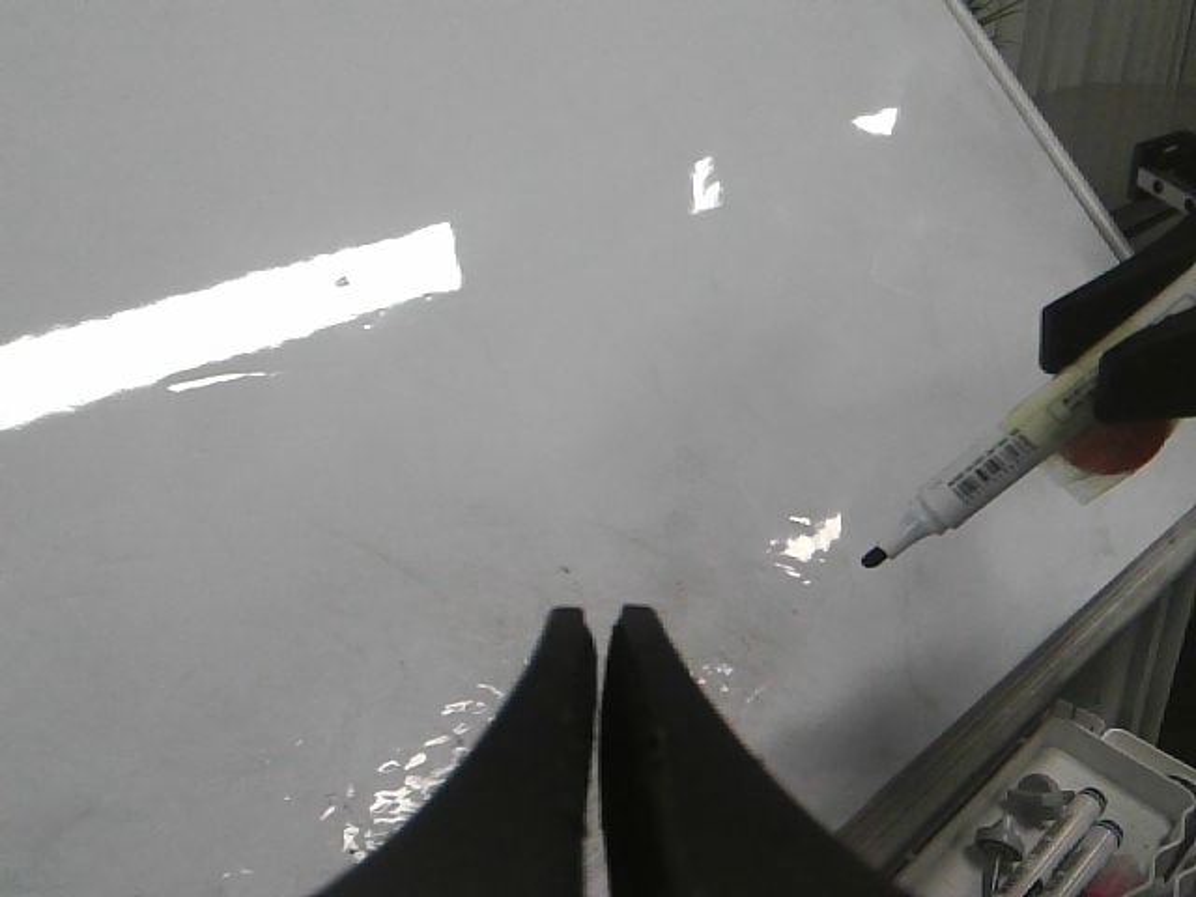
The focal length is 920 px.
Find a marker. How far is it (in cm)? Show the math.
Pixel: (1053, 415)
Edges: (1020, 404), (1056, 450)
Size in pixels = sqrt((1056 - 1020)^2 + (450 - 404)^2) = 58 px
Physical size: about 1.5 cm
Depth = focal length * physical size / size in pixels = 920 * 1.5 / 58 = 23.8 cm
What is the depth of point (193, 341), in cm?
28.0
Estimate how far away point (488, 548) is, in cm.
30.2
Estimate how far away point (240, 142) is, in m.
0.310
